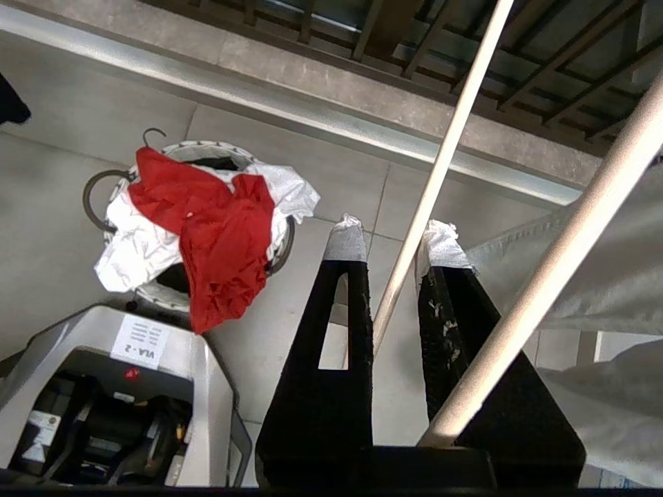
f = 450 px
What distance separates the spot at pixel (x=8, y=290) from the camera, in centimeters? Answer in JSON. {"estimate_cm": 119.0}
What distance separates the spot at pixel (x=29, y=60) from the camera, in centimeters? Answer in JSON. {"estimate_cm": 123.8}
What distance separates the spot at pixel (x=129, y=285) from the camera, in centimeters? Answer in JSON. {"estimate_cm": 91.1}
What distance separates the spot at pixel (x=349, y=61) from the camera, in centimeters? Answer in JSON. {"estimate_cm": 104.9}
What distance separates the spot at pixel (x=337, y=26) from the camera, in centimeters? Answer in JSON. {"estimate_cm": 102.4}
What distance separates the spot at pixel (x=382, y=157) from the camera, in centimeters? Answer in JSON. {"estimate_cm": 133.9}
